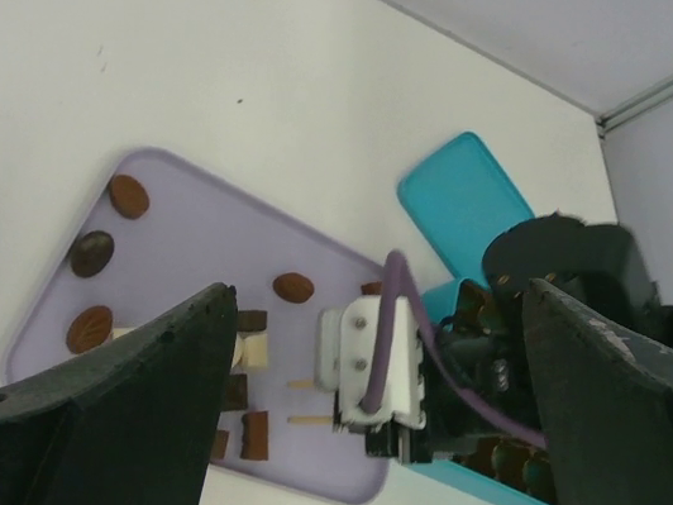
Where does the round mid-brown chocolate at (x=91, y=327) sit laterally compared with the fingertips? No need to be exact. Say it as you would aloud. Twenty centimetres left.
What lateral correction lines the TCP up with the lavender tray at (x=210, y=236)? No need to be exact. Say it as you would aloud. Fourteen centimetres left.
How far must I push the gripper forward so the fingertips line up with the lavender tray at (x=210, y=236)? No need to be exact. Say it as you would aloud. Twenty-one centimetres.
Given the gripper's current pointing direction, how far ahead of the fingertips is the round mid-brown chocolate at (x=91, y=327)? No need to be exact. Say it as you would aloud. Ten centimetres.
